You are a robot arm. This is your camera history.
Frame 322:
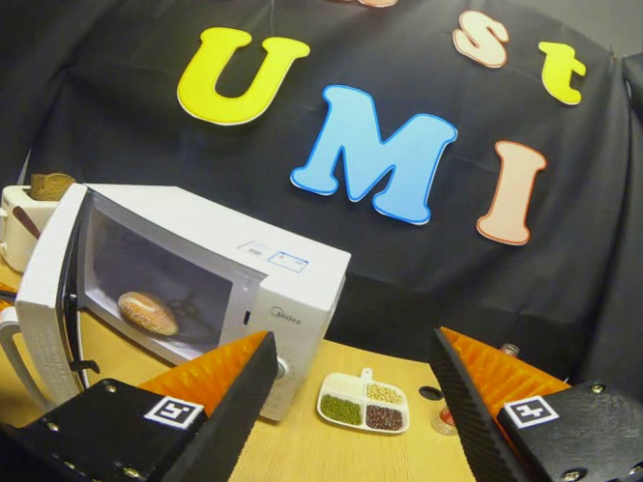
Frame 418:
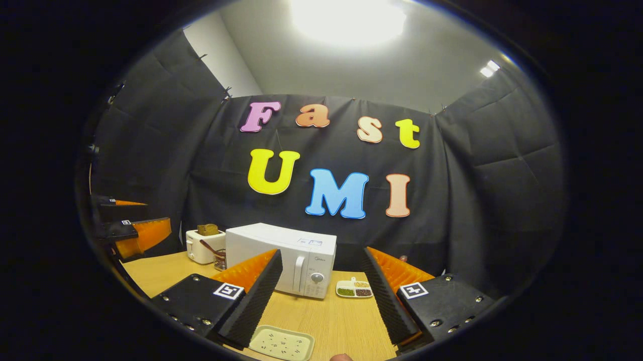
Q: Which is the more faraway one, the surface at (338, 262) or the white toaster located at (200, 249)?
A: surface at (338, 262)
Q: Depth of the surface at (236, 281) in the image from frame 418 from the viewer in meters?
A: 0.078
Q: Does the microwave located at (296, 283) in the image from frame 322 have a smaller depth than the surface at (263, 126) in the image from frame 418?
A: Yes
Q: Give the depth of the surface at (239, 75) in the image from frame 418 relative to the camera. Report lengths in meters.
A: 1.610
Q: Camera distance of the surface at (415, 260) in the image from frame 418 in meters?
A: 0.763
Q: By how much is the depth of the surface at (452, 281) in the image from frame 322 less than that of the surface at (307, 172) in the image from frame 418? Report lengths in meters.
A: 0.240
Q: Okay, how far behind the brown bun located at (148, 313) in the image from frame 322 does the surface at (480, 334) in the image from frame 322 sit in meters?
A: 0.304
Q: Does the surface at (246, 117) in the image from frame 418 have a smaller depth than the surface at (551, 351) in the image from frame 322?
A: No
